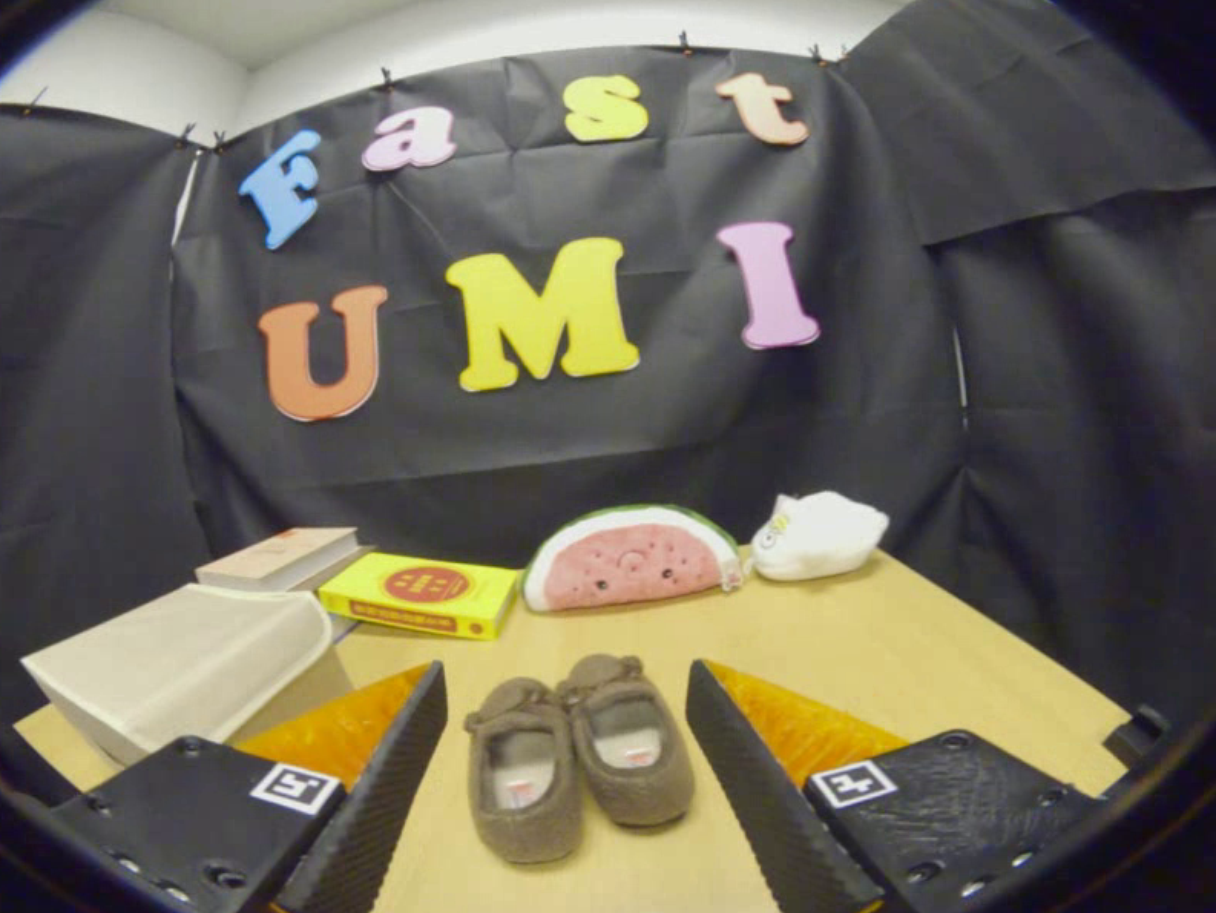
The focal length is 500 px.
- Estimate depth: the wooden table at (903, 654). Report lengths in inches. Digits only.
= 15
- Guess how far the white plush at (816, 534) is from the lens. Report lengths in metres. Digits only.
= 0.59
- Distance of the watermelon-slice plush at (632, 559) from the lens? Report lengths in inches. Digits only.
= 25
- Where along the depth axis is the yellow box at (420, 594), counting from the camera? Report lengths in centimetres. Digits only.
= 62
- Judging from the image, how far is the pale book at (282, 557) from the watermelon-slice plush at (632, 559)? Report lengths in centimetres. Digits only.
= 53
